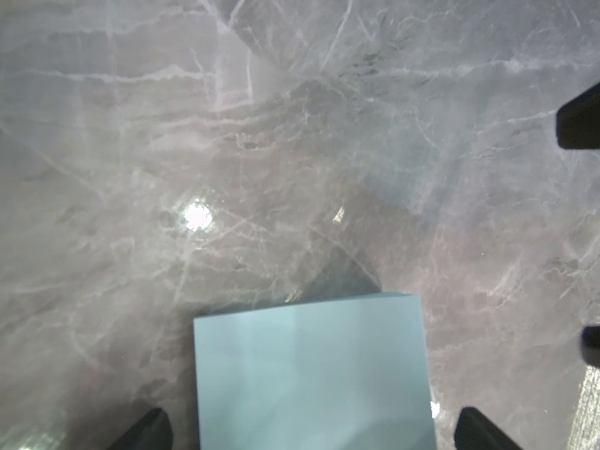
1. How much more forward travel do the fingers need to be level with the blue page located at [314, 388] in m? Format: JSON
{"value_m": 0.013}
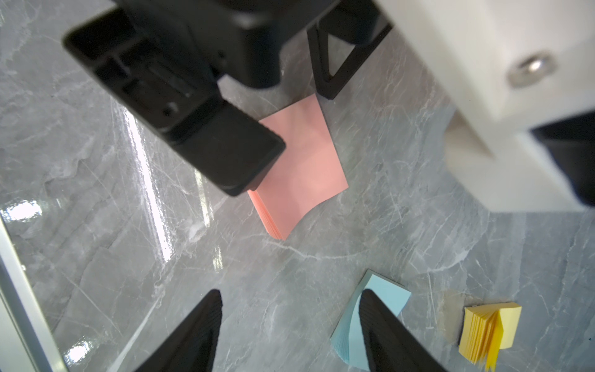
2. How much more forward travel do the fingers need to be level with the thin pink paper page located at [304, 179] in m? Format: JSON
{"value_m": 0.089}
